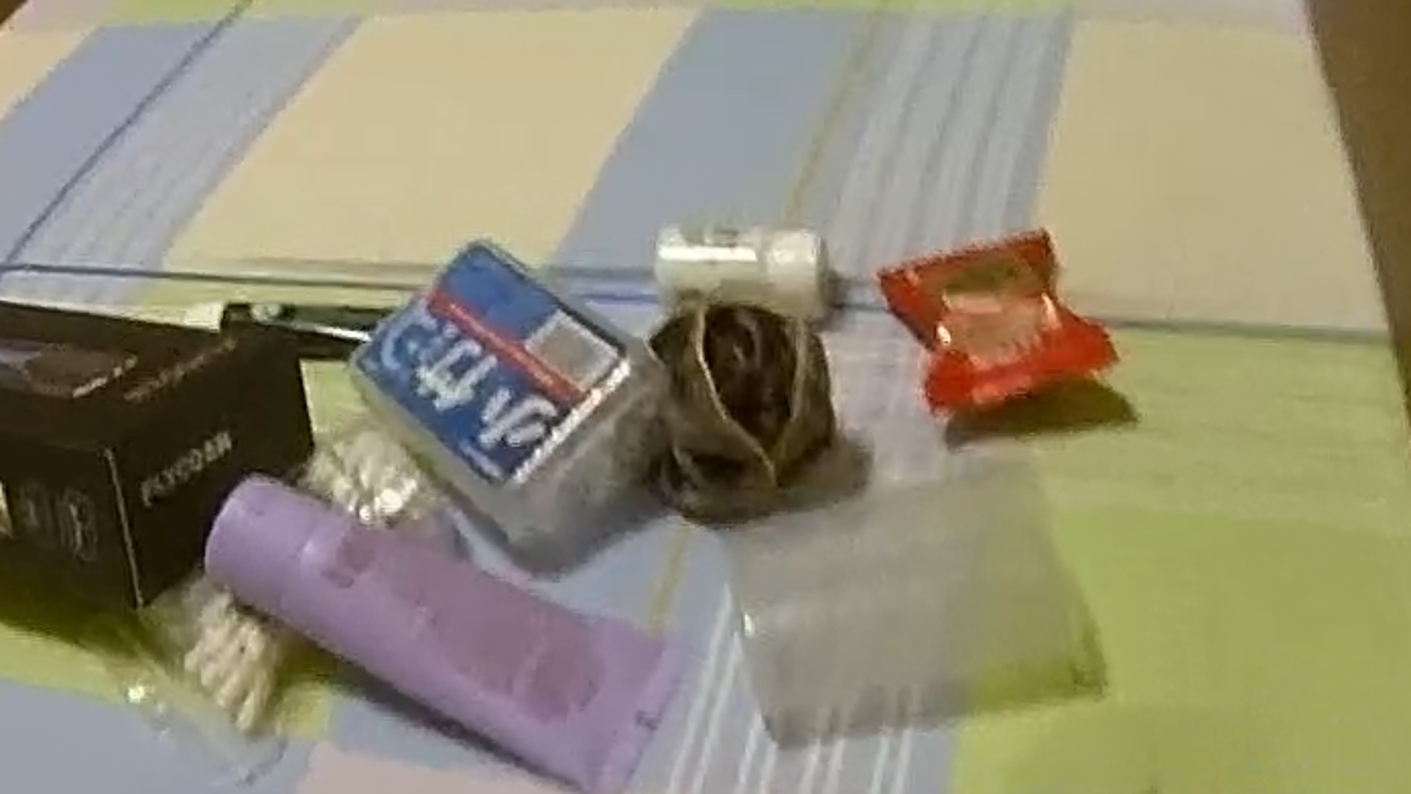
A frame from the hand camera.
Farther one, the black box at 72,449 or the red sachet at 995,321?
the red sachet
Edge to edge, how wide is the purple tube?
33 mm
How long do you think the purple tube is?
112 mm
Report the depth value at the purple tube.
340 mm
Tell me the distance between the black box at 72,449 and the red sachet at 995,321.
236 mm
